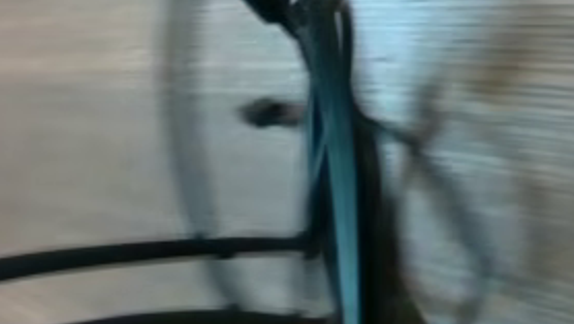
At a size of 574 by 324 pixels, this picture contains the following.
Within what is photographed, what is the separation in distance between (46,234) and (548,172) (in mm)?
303

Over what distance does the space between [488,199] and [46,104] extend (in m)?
0.28

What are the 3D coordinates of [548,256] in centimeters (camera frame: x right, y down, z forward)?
(8.1, 2.9, 20.2)

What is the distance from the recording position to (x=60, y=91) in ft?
1.29

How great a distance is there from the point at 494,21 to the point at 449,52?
0.77 inches

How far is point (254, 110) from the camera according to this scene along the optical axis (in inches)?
11.32

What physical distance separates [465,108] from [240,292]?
134 mm

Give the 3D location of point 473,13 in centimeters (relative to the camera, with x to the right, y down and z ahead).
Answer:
(6.2, -4.9, 21.3)

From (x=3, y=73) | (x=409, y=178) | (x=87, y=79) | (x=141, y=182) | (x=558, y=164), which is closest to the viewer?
(x=558, y=164)

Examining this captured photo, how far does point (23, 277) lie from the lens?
16.87 inches

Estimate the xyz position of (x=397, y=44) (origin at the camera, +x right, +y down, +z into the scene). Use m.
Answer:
(0.040, -0.042, 0.235)

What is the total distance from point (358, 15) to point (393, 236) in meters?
0.08

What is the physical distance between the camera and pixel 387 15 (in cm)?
23.7

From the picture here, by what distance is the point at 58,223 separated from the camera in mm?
400

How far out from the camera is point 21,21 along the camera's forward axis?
1.388ft

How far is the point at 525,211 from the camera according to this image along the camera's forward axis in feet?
0.68

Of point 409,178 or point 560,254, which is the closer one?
point 560,254

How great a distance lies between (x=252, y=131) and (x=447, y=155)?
0.309ft

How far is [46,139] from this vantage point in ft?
1.33

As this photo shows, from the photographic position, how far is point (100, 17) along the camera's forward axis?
36.5 centimetres

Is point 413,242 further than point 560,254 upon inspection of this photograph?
Yes

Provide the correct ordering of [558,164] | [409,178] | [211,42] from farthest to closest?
[211,42], [409,178], [558,164]

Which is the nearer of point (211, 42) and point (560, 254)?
point (560, 254)
